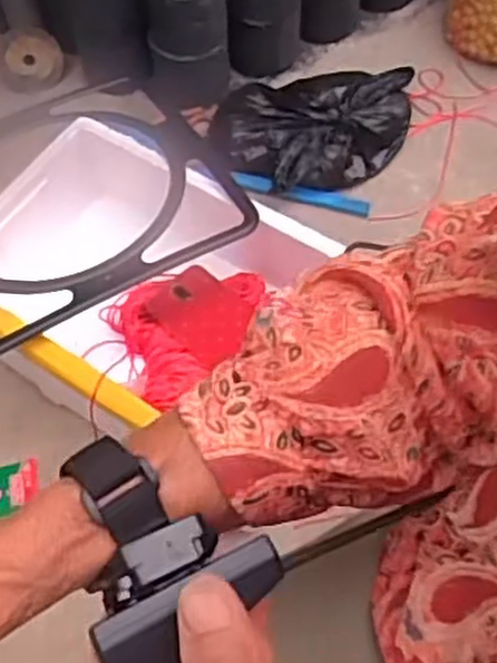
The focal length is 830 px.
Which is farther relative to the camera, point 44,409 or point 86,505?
point 44,409

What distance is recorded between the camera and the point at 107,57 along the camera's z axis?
3.423 feet

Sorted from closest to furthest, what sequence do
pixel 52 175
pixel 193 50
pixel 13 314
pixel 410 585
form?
pixel 410 585
pixel 13 314
pixel 52 175
pixel 193 50

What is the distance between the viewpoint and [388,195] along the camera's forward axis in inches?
39.73

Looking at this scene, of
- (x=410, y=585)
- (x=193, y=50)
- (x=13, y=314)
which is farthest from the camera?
(x=193, y=50)

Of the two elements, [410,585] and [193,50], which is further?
[193,50]

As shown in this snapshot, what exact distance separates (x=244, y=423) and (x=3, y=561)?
0.323 ft

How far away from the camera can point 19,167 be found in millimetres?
932

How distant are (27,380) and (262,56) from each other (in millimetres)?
531

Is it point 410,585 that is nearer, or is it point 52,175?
point 410,585

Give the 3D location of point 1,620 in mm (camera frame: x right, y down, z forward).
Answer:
(-85, 98, 296)

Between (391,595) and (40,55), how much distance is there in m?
0.929

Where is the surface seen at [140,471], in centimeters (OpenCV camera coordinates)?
(-4.0, 5.1, 31.6)

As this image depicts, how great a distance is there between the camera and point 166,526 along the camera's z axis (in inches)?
12.11

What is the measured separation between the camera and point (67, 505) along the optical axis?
12.19 inches

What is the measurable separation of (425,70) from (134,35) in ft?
1.329

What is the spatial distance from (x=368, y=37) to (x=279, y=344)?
3.069 feet

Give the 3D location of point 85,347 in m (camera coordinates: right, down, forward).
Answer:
(-0.178, 0.016, 0.909)

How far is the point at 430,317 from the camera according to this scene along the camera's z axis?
32.5 centimetres

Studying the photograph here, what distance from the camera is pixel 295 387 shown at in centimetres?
32.9

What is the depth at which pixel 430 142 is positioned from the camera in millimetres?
1066

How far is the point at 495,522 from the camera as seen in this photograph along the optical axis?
387 millimetres

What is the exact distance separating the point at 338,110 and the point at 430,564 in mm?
701
